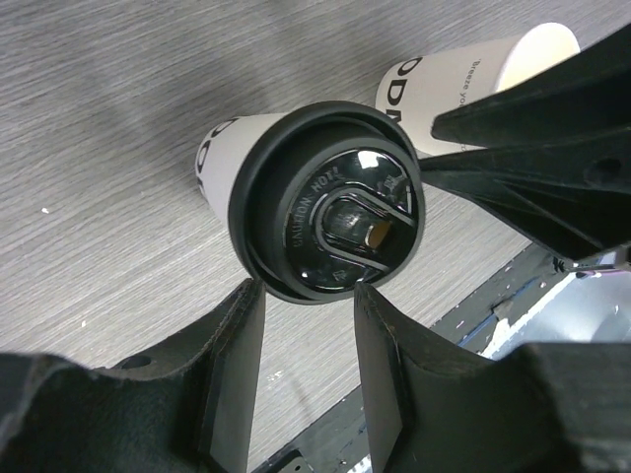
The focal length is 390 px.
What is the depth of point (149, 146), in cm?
22.1
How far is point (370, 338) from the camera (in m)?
0.103
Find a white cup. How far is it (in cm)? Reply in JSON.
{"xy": [421, 88], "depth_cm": 24.8}
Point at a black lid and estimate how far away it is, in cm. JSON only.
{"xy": [327, 209], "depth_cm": 14.6}
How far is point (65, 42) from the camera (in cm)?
18.7
